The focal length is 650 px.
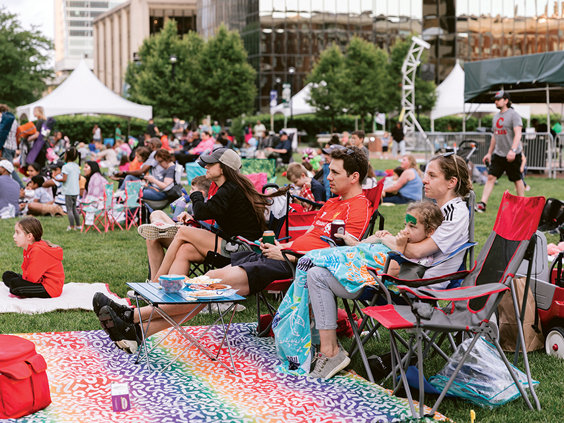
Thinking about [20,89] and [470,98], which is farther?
[20,89]

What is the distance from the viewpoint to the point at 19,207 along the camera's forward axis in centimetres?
1157

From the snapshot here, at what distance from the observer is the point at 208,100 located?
39.0 m

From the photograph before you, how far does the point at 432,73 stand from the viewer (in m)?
34.9

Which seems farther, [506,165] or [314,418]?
[506,165]

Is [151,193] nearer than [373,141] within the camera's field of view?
Yes

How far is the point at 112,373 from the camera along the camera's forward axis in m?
4.11

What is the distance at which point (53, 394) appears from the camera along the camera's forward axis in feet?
12.3

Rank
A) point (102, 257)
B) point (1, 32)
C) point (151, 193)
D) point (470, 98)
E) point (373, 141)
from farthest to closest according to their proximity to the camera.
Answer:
1. point (1, 32)
2. point (373, 141)
3. point (470, 98)
4. point (151, 193)
5. point (102, 257)

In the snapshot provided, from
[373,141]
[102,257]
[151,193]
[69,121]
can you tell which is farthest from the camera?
[69,121]

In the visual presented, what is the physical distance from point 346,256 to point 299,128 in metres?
38.0

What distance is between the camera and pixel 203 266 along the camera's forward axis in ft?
18.6

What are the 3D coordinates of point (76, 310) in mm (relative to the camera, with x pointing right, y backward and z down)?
(-1778, -5632, 855)

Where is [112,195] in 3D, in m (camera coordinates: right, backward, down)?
(-2.57, -9.84, -0.24)

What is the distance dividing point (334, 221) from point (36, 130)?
1164 cm

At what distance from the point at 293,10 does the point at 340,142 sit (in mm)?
39747

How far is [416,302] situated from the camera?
332 centimetres

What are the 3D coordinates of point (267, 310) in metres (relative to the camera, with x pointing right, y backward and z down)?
(-0.12, -5.53, 0.85)

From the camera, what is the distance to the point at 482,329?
3.37m

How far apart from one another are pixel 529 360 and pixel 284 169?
15361 millimetres

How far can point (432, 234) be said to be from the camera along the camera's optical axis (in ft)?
12.7

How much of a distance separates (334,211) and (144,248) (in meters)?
4.52

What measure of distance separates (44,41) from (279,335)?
5648 centimetres
